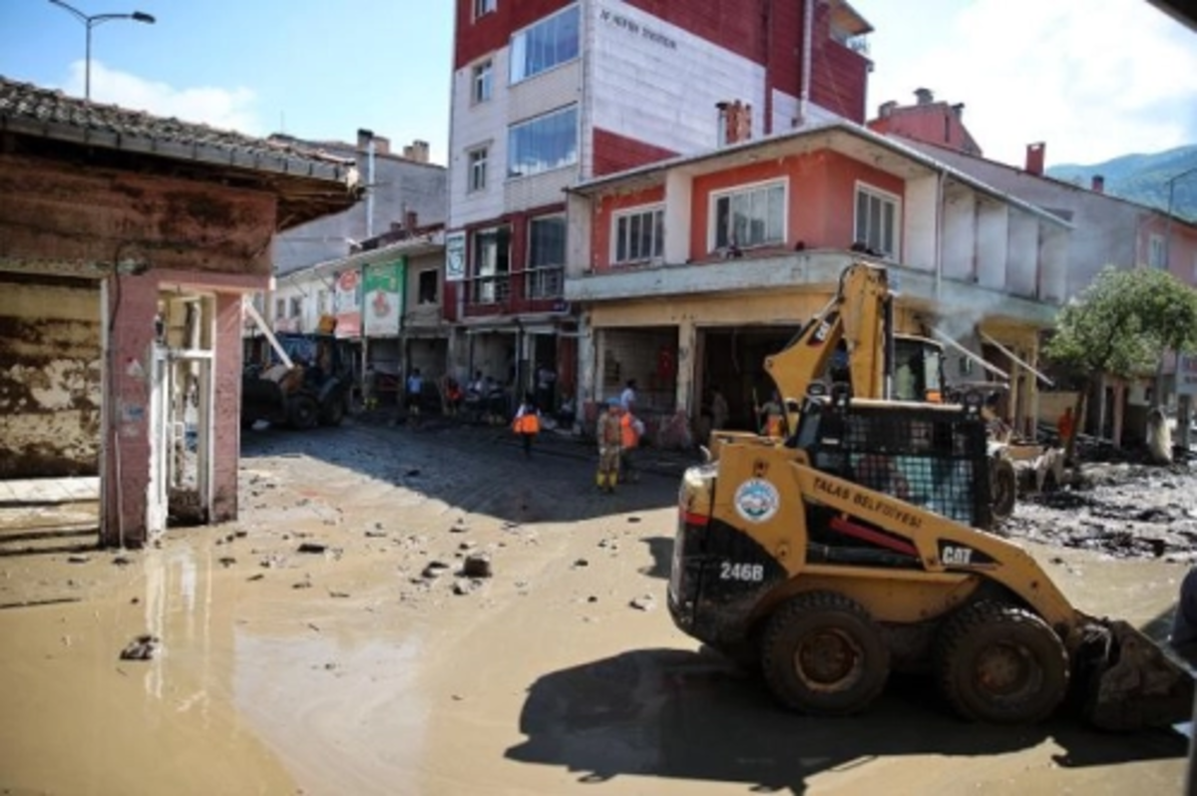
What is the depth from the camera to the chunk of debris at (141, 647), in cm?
597.7
